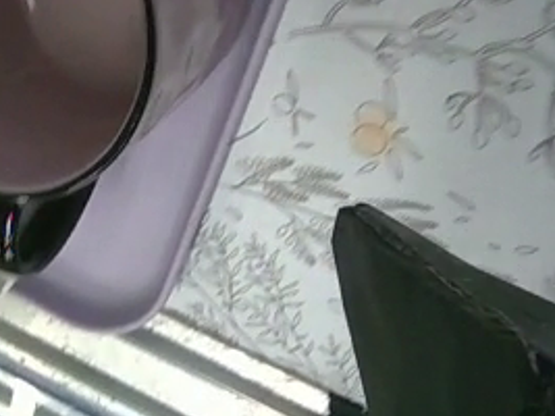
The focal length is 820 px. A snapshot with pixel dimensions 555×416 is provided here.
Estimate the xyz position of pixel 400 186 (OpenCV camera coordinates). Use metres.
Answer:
(0.038, -0.007, 0.267)

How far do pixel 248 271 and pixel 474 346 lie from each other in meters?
0.20

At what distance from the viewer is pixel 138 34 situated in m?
0.26

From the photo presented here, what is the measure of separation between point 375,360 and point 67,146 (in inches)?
4.65

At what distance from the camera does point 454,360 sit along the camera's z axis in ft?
0.32

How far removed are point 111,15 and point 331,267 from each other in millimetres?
112

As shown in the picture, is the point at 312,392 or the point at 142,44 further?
the point at 312,392

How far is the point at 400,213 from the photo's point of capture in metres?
0.27

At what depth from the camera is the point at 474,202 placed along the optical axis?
263mm

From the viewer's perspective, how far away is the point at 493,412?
88 mm

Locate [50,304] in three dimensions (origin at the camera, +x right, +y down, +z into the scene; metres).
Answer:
(-0.087, 0.037, 0.309)

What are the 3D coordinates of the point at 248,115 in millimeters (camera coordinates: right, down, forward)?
(-10, -31, 269)

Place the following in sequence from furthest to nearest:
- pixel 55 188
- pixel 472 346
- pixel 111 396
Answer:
pixel 111 396 > pixel 55 188 > pixel 472 346

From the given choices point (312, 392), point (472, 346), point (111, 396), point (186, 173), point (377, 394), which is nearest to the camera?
point (472, 346)

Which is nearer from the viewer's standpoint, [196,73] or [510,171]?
[196,73]

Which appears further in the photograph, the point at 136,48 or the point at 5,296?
the point at 5,296

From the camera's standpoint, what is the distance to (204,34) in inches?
7.99

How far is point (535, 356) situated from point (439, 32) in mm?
177

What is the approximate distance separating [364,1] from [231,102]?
0.05 m

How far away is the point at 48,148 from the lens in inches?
8.43

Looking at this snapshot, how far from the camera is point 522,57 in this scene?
242mm

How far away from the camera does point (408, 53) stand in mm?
249
